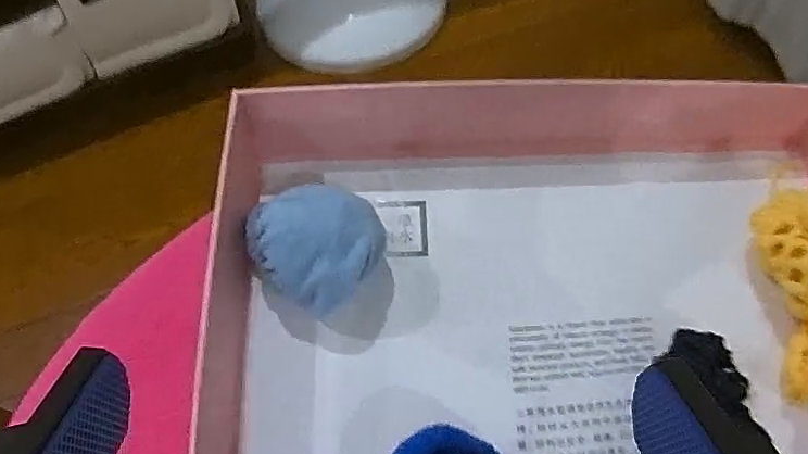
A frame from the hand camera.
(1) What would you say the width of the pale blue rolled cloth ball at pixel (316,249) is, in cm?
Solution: 5.3 centimetres.
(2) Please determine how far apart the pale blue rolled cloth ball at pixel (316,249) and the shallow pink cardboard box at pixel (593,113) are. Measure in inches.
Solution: 5.3 inches.
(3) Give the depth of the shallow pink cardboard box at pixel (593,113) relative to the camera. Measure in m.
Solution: 0.285 metres.
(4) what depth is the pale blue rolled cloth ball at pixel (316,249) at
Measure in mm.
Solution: 246 millimetres.
